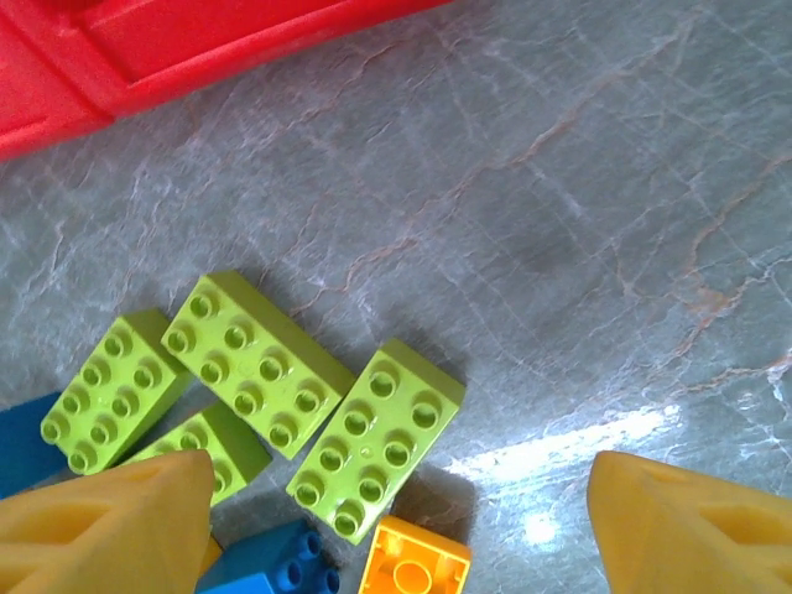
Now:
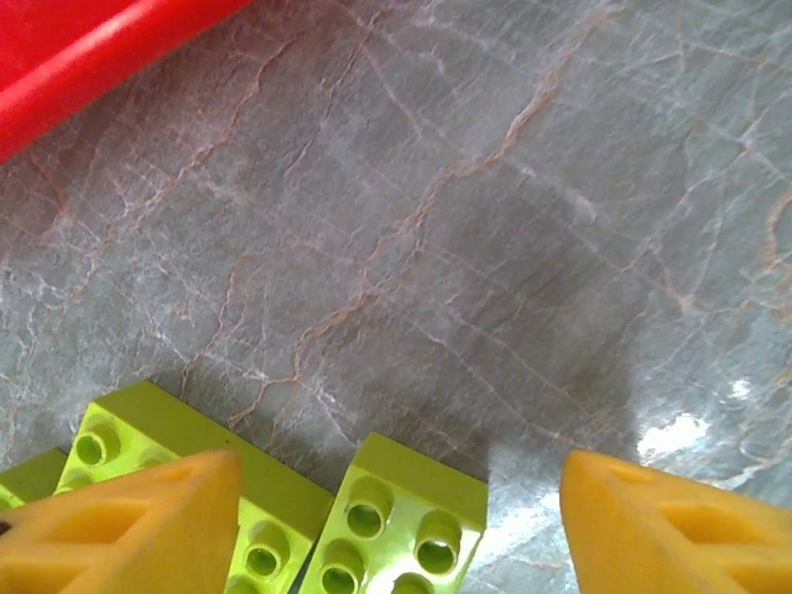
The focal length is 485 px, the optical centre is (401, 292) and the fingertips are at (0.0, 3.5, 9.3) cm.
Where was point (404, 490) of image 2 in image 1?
[411, 373]
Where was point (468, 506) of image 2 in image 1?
[451, 391]
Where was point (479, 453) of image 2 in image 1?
[465, 365]
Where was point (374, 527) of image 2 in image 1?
[386, 392]
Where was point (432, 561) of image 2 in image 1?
[420, 421]
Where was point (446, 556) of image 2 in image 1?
[430, 419]
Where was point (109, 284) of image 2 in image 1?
[220, 195]
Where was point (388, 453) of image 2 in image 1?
[403, 350]
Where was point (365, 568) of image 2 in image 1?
[374, 418]
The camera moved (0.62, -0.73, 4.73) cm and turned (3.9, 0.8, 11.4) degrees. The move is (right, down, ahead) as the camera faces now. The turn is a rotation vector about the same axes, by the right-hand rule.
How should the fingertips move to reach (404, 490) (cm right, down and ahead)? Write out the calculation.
Match in image 1: (411, 373)
Lens distortion: small
Without the rotation = (411, 373) rotated by (-3.9, -0.8, -11.4) degrees = (424, 404)
Disparity in y = 404 - 490 = -86 px
Pixels from centre = 404 - 292 = 112 px
Depth = (focal length * move down - pixels from centre * move ahead) / disparity = (485 * (-0.73) - 112 * 4.73) / (-86) = (-354.05 - 529.76) / (-86) = -883.81 / (-86) = 10.3 cm
Right of the camera = (x - centre x) * depth / focal length = (404 - 401) * 10.3 / 485 = 0.1 cm
Down from the camera = (y - centre y) * depth / focal length = (490 - 292) * 10.3 / 485 = 4.2 cm
Offset = (right, down, depth) - fingertips = (0.1, 4.2, 10.3) - (0.0, 3.5, 9.3) = (0.1, 0.7, 1.0) cm
Would the fingertips close on that exact spot? maybe
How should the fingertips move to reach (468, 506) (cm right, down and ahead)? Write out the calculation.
Match in image 1: (451, 391)
Lens distortion: small
Without the rotation = (451, 391) rotated by (-3.9, -0.8, -11.4) degrees = (467, 414)
Disparity in y = 414 - 506 = -92 px
Pixels from centre = 414 - 292 = 122 px
Depth = (focal length * move down - pixels from centre * move ahead) / disparity = (485 * (-0.73) - 122 * 4.73) / (-92) = (-354.05 - 577.06) / (-92) = -931.11 / (-92) = 10.1 cm
Right of the camera = (x - centre x) * depth / focal length = (468 - 401) * 10.1 / 485 = 1.4 cm
Down from the camera = (y - centre y) * depth / focal length = (506 - 292) * 10.1 / 485 = 4.5 cm
Offset = (right, down, depth) - fingertips = (1.4, 4.5, 10.1) - (0.0, 3.5, 9.3) = (1.4, 1.0, 0.8) cm
Would the fingertips close on that exact spot? maybe
